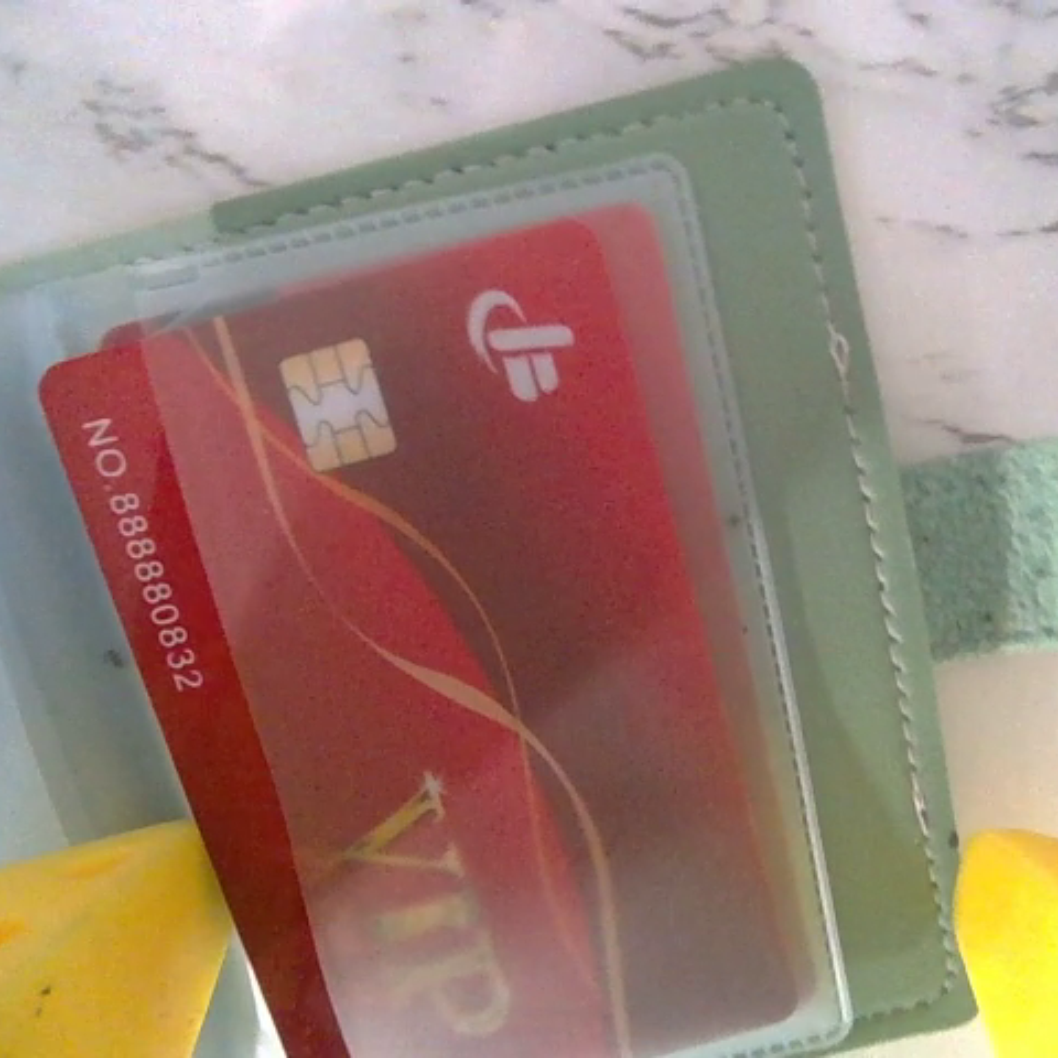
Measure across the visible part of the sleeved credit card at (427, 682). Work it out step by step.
Real size: about 5.4 cm
Edges: (170, 747), (702, 614)
Size in the image = sqrt((702 - 170)^2 + (747 - 614)^2) = 548 px
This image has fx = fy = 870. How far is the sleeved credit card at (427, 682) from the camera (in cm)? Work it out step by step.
Depth = focal length * real size / size in the image = 870 * 5.4 / 548 = 8.6 cm
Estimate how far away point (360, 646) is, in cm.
8.3
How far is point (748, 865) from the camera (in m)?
0.089
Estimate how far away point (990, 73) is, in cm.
8.5
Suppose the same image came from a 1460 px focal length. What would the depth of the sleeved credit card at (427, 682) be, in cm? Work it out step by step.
Depth = focal length * real size / size in the image = 1460 * 5.4 / 548 = 14.4 cm
